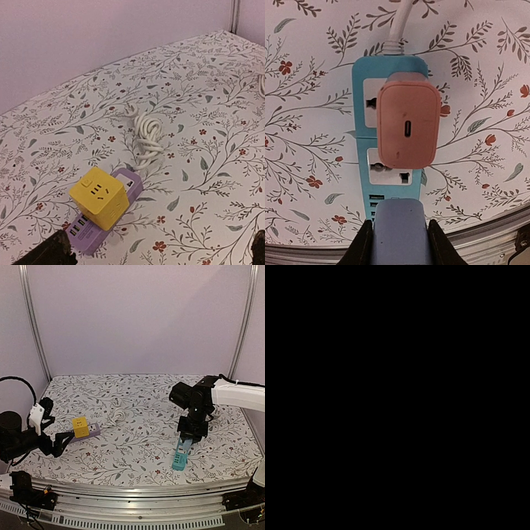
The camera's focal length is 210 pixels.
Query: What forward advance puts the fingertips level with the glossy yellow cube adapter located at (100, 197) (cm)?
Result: About 14.6 cm
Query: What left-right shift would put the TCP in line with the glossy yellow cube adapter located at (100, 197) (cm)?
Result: 7.9 cm left
